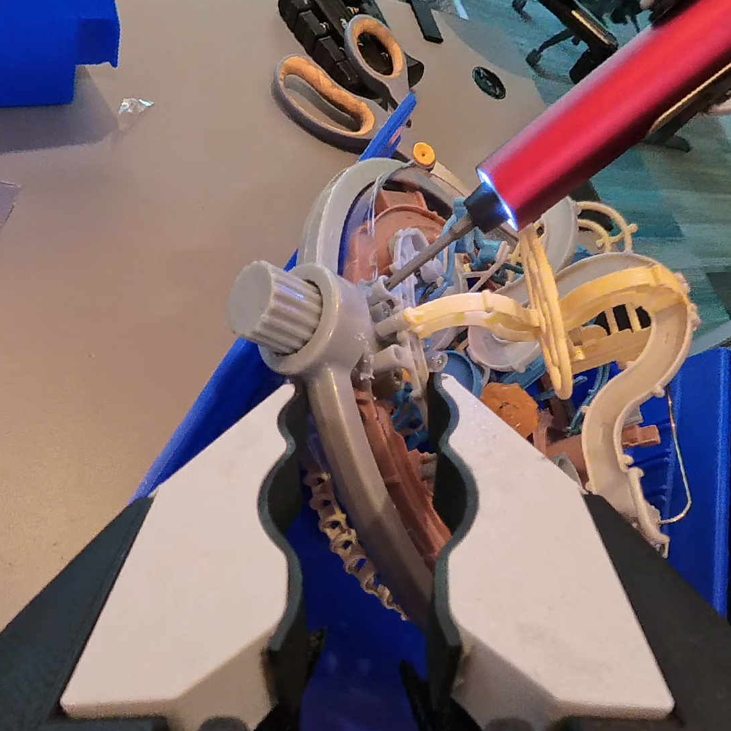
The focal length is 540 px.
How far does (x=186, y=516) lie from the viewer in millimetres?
86

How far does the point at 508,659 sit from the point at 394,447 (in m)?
0.088

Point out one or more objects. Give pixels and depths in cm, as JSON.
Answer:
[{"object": "screwdriver", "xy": [669, 75], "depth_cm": 13.1}, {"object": "round grey-rimmed mechanism", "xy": [347, 466], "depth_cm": 13.5}, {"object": "ribbed grey knob", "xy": [266, 309], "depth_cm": 13.0}]

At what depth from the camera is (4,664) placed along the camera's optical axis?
6.2 centimetres

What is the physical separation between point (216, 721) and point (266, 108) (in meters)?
0.379

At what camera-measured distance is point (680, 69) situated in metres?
0.130

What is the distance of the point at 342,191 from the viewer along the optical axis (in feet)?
0.579

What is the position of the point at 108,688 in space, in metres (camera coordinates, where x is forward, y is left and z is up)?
(0.059, 0.030, -0.038)

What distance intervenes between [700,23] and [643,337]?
0.076 metres

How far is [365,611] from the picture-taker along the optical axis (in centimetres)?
24.0

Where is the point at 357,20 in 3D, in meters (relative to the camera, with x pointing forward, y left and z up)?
(0.410, 0.006, 0.228)

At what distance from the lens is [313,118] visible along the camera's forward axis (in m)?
0.376

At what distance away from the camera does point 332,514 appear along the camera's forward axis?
0.567 feet

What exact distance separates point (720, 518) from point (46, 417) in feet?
0.959

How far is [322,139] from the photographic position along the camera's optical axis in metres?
0.384
